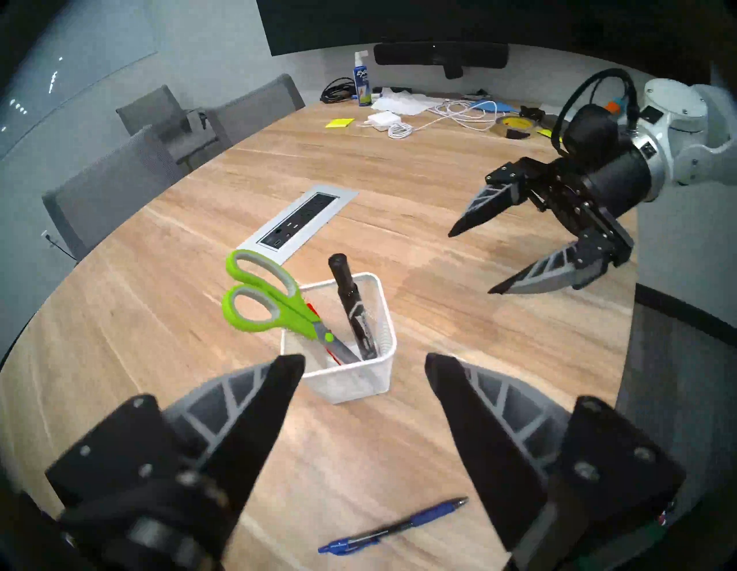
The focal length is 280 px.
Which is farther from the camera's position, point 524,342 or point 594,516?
point 524,342

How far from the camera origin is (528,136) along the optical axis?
66.8cm

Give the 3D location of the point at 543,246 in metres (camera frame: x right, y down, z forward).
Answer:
(0.276, -0.058, 0.418)

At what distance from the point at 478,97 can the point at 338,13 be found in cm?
60.2

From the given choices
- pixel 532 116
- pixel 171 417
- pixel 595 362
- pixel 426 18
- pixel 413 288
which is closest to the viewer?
pixel 171 417

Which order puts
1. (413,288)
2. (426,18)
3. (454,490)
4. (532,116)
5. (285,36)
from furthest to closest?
(285,36) → (426,18) → (532,116) → (413,288) → (454,490)

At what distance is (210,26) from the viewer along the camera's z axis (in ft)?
4.224

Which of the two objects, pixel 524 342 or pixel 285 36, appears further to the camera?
pixel 285 36

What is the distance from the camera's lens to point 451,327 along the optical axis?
1.149 ft

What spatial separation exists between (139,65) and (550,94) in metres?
2.636

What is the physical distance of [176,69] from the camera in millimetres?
1690

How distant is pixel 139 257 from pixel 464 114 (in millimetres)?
979

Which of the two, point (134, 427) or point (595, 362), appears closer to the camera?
point (134, 427)

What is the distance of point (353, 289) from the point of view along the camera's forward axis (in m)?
0.235

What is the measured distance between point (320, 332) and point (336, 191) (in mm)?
416

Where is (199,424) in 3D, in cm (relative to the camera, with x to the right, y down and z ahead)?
(-4.3, 3.6, 6.5)

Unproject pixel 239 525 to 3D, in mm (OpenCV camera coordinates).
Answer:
(-126, 240, 231)

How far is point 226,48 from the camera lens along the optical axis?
4.474 feet

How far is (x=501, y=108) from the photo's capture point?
2.677ft

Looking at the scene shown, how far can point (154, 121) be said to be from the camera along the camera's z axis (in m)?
1.763

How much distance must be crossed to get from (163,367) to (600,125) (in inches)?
21.91

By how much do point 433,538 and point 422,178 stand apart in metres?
0.595

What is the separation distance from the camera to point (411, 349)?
338 millimetres
